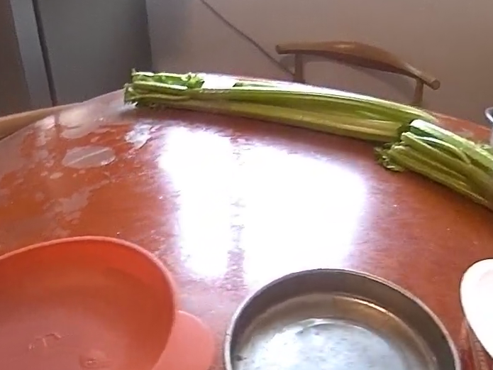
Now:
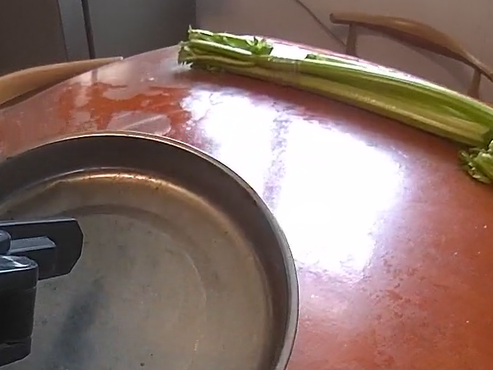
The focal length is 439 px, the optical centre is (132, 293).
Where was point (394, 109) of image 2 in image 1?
[313, 120]
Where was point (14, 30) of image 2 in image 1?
out of view
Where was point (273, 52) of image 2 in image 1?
[204, 85]
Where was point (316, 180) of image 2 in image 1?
[236, 185]
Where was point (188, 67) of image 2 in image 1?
[133, 105]
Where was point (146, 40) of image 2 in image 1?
[104, 83]
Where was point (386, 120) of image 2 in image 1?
[307, 131]
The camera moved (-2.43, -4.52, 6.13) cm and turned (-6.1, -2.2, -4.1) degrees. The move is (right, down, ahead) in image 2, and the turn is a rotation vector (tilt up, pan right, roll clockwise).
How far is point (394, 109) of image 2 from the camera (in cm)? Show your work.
In image 1: (313, 120)
Lens distortion: too large to triangulate
Depth ≈ 37.1 cm
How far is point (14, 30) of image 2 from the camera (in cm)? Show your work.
In image 1: out of view, so can't triangulate
Depth ≈ 76.9 cm
